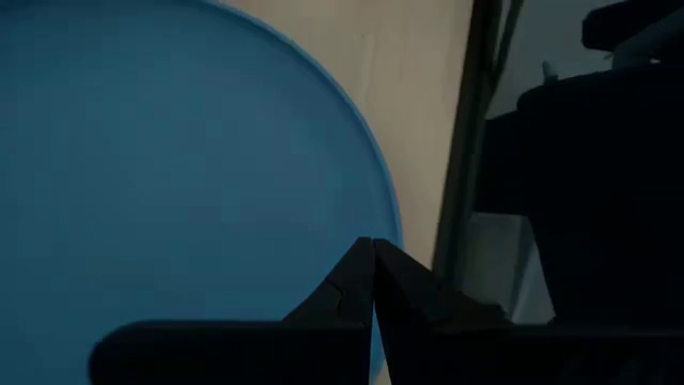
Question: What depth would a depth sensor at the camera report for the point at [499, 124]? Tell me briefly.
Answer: Along the camera's viewing axis, the point at [499, 124] is 219 mm out.

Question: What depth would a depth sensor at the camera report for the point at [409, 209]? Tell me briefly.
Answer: Along the camera's viewing axis, the point at [409, 209] is 205 mm out.

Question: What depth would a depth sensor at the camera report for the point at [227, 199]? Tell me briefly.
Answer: Along the camera's viewing axis, the point at [227, 199] is 183 mm out.

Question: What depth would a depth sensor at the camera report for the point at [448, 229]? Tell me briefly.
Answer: Along the camera's viewing axis, the point at [448, 229] is 208 mm out.

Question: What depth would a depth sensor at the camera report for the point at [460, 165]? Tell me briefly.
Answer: Along the camera's viewing axis, the point at [460, 165] is 212 mm out.

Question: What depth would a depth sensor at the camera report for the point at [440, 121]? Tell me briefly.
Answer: Along the camera's viewing axis, the point at [440, 121] is 213 mm out.

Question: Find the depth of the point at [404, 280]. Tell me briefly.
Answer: The point at [404, 280] has a depth from the camera of 75 mm.

